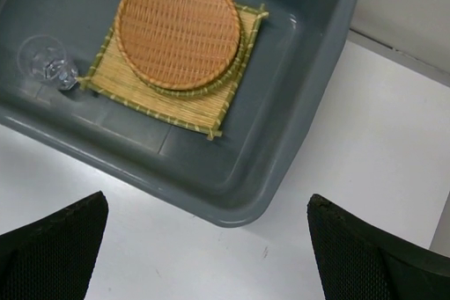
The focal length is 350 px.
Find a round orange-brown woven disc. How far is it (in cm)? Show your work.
Position in the image: (178, 24)
Opposite edges: (118, 41), (238, 17)
Size in the image = √((238 - 118)² + (41 - 17)²) = 122 px
Actual size ≈ 17.6 cm
Depth = focal length × actual size / size in the image = 350 × 17.6 / 122 = 50.5 cm
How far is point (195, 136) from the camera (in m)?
0.520
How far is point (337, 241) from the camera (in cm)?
11.1
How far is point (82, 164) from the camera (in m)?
0.511
